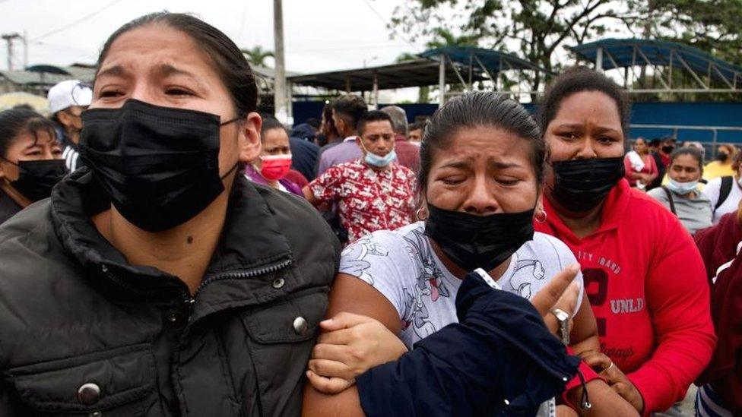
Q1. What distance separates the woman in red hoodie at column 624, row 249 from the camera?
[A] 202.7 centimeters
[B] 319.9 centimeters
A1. A

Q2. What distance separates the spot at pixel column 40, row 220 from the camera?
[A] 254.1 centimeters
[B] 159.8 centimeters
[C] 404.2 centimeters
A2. B

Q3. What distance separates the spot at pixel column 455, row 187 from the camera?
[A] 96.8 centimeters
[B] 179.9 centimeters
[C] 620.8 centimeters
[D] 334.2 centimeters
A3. B

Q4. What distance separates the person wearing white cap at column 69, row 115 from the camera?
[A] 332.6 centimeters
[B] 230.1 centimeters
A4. A

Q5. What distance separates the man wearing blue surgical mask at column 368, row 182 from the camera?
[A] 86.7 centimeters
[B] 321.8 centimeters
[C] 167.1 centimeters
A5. B

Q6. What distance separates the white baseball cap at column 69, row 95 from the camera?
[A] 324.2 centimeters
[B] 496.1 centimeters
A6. A

